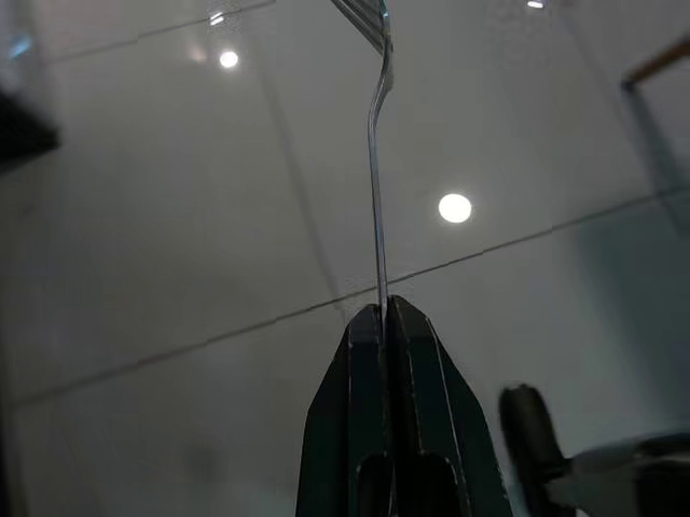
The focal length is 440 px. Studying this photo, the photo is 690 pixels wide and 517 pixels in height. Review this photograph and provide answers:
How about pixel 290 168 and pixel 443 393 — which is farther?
pixel 290 168

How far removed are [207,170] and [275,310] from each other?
29.0cm

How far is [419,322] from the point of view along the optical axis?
0.091 metres

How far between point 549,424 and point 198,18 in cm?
93.9

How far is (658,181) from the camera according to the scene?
81.4cm

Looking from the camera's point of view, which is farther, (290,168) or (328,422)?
(290,168)

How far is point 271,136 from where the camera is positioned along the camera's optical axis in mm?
777

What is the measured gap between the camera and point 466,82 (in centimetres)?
83.0

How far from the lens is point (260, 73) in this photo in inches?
32.12

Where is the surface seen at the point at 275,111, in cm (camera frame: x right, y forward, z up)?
(-13.1, 79.2, 26.5)

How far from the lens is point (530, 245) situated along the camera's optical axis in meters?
0.749

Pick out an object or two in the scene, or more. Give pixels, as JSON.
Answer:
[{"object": "thin silver fork", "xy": [374, 161]}]

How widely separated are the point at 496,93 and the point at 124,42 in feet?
2.329

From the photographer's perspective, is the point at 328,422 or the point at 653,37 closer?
the point at 328,422

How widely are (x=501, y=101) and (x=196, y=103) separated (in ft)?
1.862

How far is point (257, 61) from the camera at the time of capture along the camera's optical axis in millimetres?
823

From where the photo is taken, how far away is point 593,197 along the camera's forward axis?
79.5 centimetres

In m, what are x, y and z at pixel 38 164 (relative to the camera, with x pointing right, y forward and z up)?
(-0.568, 0.802, 0.173)
